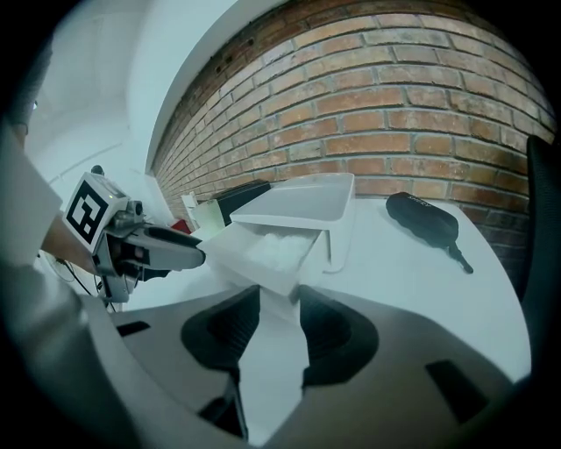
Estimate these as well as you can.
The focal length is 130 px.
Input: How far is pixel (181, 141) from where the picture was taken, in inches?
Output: 28.2
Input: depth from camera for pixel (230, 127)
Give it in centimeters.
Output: 47.0
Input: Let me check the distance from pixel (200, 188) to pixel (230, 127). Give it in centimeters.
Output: 56.1
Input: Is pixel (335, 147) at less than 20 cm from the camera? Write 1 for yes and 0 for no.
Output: 0
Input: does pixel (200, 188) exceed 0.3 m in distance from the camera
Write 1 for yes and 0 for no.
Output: 1
